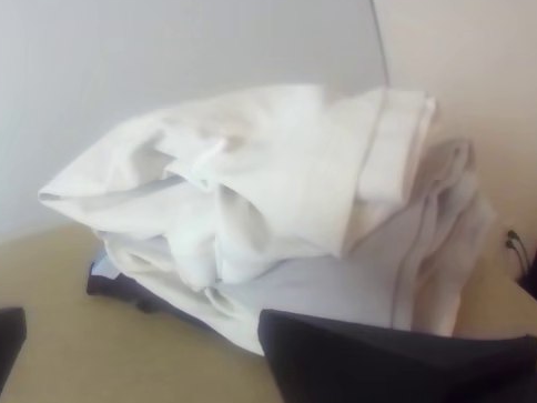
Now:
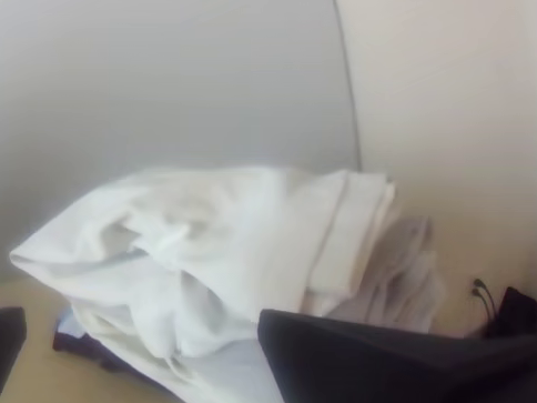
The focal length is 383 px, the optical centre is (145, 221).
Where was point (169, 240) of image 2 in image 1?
[205, 156]
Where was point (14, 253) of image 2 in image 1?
[43, 192]
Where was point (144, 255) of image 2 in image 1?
[179, 181]
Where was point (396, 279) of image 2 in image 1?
[445, 193]
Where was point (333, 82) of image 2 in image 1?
[360, 23]
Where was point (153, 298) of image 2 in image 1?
[190, 220]
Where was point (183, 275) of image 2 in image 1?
[222, 191]
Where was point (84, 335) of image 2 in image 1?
[119, 276]
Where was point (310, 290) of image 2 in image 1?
[359, 197]
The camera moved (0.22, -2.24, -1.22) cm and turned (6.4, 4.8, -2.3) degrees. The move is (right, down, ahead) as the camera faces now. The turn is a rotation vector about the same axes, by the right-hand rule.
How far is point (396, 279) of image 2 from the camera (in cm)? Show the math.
Match in image 1: (445, 193)
Lens distortion: too large to triangulate
Depth by eye ≈ 17.6 cm
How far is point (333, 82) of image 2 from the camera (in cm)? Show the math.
Match in image 1: (360, 23)
Lens distortion: too large to triangulate
Depth by eye ≈ 69.8 cm
